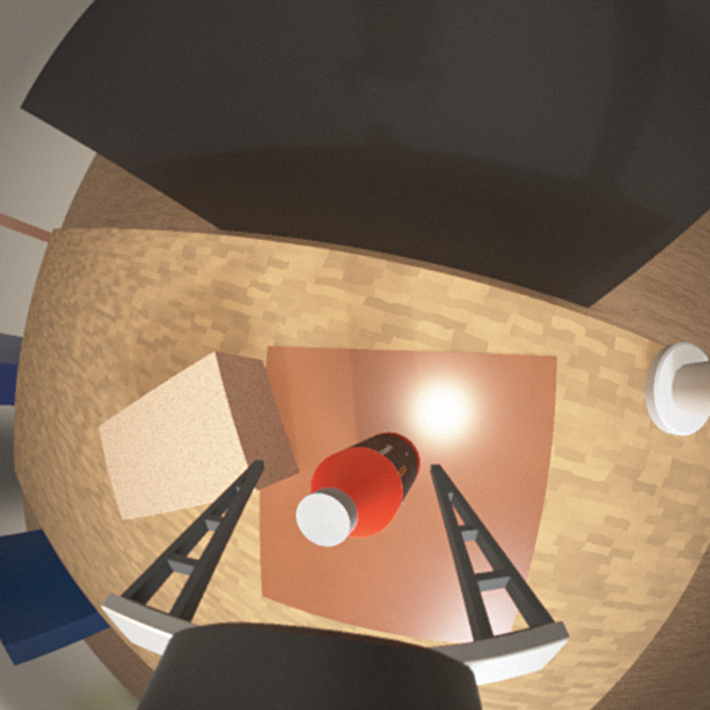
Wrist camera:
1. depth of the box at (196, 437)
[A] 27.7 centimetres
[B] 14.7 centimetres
A
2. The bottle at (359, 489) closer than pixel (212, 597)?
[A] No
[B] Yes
B
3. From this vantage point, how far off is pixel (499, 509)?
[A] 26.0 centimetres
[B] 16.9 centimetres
A
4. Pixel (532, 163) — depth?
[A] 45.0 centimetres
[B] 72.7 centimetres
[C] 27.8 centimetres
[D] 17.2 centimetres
A
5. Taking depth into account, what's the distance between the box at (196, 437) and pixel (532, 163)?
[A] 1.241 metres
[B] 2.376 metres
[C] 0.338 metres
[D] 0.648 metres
D
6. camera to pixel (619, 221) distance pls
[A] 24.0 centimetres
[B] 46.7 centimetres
B
